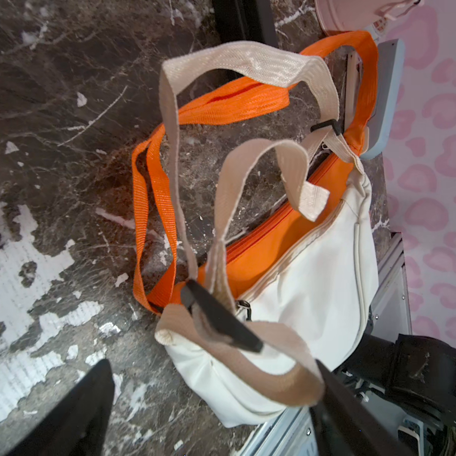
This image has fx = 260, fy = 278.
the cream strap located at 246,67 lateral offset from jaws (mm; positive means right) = 26
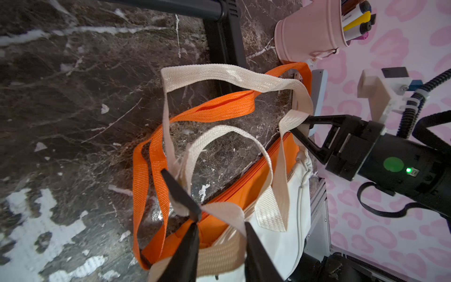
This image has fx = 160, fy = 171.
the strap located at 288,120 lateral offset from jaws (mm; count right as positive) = 101
